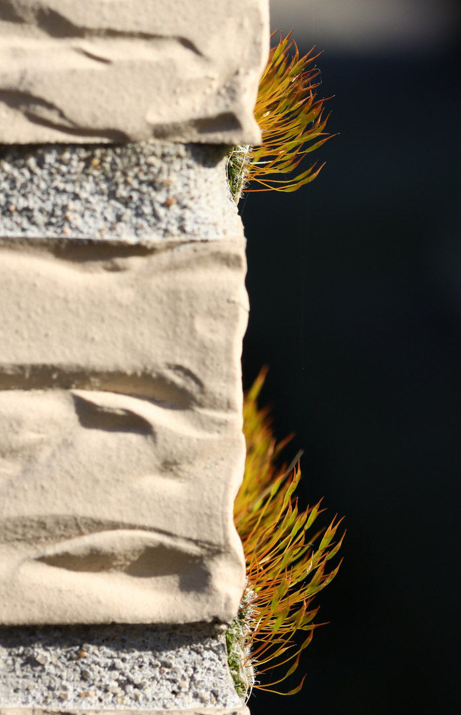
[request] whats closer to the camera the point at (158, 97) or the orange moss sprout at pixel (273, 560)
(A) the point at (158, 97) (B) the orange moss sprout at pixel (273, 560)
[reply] (A) the point at (158, 97)
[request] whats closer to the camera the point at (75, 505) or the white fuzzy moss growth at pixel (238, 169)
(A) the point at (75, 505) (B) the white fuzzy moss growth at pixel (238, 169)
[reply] (A) the point at (75, 505)
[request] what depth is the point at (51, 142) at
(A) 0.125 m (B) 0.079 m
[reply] (A) 0.125 m
